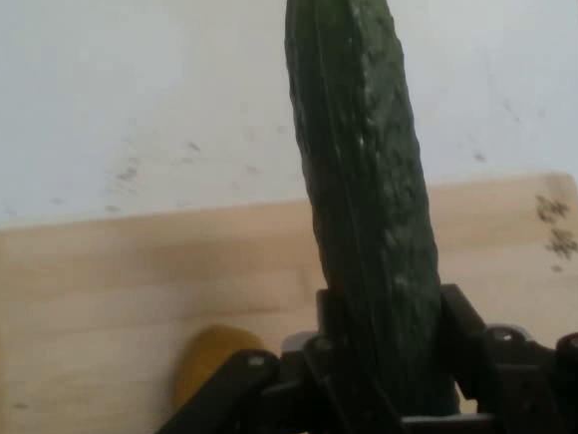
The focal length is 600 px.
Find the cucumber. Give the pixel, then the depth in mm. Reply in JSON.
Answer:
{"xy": [366, 211], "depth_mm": 152}

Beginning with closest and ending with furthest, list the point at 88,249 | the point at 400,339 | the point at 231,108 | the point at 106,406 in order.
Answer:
the point at 400,339
the point at 106,406
the point at 88,249
the point at 231,108

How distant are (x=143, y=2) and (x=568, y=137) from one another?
0.328 m

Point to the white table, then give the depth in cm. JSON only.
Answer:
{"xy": [111, 92], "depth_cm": 43.4}

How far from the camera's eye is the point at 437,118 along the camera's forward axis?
1.425ft

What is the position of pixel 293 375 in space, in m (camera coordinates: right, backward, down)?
(0.001, -0.134, 0.035)

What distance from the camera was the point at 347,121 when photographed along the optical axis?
15.1 centimetres

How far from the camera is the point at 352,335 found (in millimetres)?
159

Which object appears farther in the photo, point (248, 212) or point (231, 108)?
point (231, 108)

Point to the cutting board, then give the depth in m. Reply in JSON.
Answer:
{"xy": [111, 291], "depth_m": 0.359}

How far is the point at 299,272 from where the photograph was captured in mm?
369

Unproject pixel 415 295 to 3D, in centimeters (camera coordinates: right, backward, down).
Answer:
(3.2, -15.5, 2.0)

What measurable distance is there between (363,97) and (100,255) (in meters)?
0.262

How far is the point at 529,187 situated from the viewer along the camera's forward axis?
39.8cm

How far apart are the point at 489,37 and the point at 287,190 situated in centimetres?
20.2

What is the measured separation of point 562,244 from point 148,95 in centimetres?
29.6

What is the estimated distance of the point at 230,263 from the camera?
0.370m

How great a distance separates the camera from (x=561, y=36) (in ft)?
1.535

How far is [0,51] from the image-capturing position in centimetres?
44.4

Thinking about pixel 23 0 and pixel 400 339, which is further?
pixel 23 0
